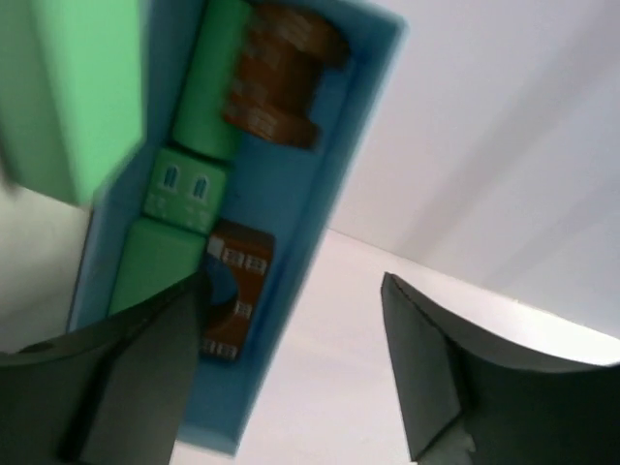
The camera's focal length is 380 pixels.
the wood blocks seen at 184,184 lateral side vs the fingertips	Left.
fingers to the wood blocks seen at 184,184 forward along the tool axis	2.8 centimeters.
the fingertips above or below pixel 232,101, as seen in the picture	Below.
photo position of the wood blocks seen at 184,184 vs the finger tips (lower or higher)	Higher.
